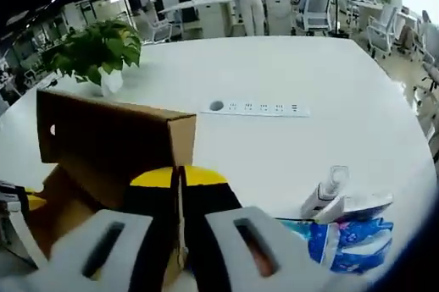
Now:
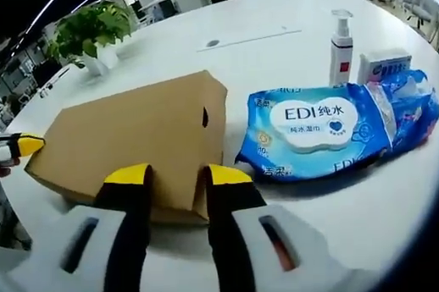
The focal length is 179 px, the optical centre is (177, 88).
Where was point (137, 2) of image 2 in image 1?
[160, 2]
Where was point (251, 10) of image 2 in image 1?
[267, 63]
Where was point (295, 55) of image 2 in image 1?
[290, 153]
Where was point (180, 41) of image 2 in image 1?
[186, 84]
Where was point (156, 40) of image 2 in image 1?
[164, 70]
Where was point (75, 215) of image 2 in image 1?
on the gripper
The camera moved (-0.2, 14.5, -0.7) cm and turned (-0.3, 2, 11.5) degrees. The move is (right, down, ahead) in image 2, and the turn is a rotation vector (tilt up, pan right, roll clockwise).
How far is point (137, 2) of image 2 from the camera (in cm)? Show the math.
In image 1: (160, 2)
Lens distortion: too large to triangulate
Estimated depth ≈ 516.4 cm
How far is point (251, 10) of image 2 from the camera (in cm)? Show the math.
In image 1: (267, 63)
Lens distortion: too large to triangulate
Estimated depth ≈ 59.6 cm
